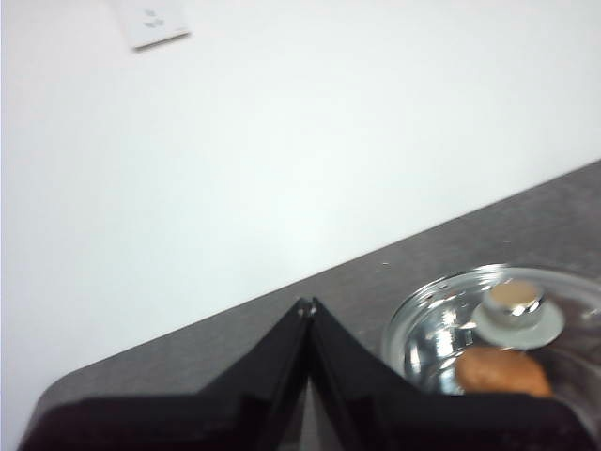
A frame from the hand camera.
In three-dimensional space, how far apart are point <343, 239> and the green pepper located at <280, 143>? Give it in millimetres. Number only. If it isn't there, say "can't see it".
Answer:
can't see it
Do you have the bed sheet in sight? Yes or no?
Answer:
no
